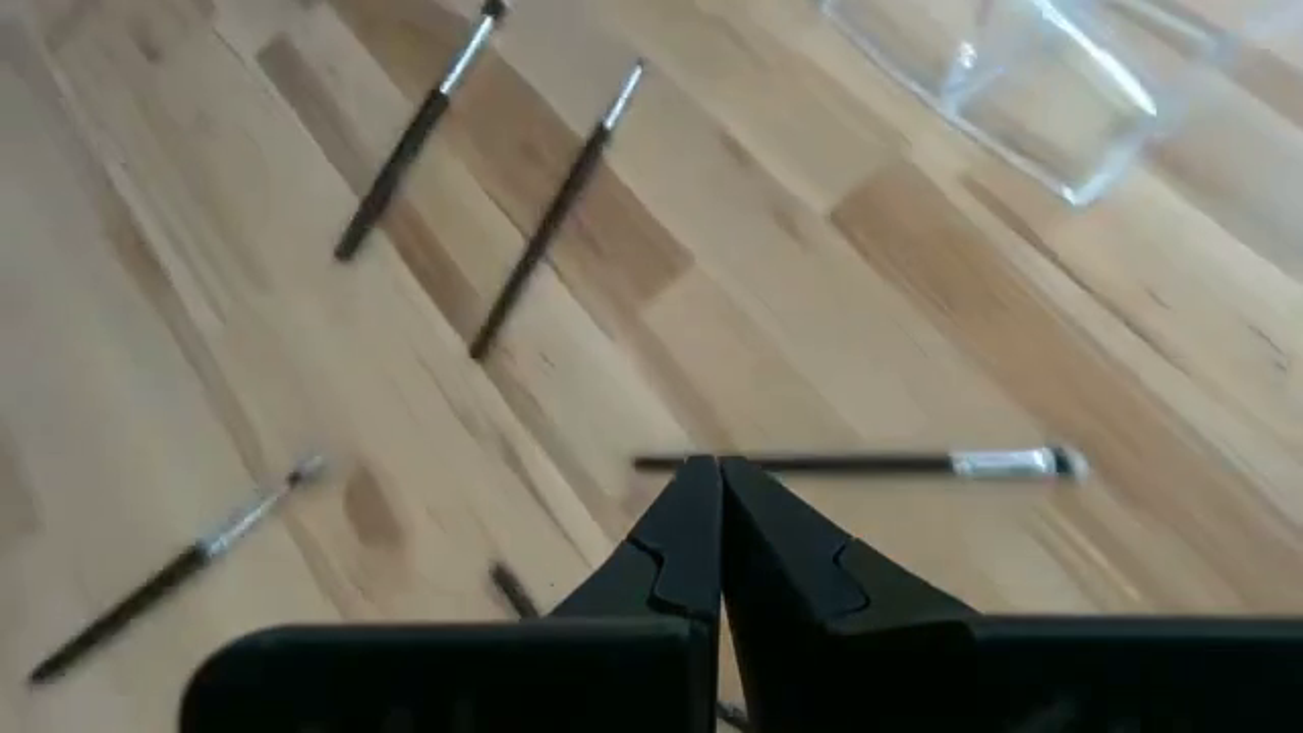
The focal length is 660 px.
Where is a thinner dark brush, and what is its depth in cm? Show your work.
Location: (210, 548)
Endpoints: (29, 682), (322, 462)
Span in pixels = √((322 − 29)² + (682 − 462)²) = 366 px
True span ≈ 13.7 cm
Distance = focal length × true span ÷ span in pixels = 660 × 13.7 ÷ 366 = 24.7 cm
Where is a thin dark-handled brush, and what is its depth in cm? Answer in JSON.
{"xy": [591, 155], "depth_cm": 26.4}
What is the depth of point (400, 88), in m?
0.291
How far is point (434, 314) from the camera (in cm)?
26.0
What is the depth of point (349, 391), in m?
0.258
